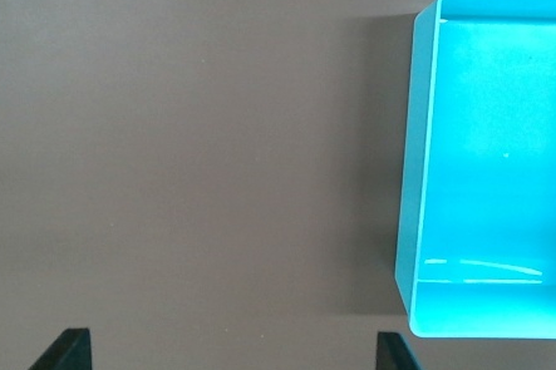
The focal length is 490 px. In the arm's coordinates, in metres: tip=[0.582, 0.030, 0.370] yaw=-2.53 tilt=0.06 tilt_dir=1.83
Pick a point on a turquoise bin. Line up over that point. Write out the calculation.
Turquoise bin: pixel (424, 152)
Where the gripper would land: (263, 163)
Gap right in the picture ≈ 0.147 m
Gap up in the picture ≈ 0.024 m
Picture right, in the arm's axes = (cos(yaw), sin(yaw)) = (cos(-2.53), sin(-2.53)) = (-0.819, -0.574)
Picture up, in the arm's axes = (-sin(yaw), cos(yaw)) = (0.574, -0.819)
Move = gap right × picture right + gap up × picture up = 0.147 × (-0.819, -0.574) + 0.024 × (0.574, -0.819) = (-0.107, -0.104) m
Goal = tip + move = (0.582, 0.030) + (-0.107, -0.104) = (0.475, -0.074) m
Distance to move = √((-0.107)² + (-0.104)²) = 0.149 m
Already lined up (within 0.02 m)? 0.149 ≥ 0.02, so no
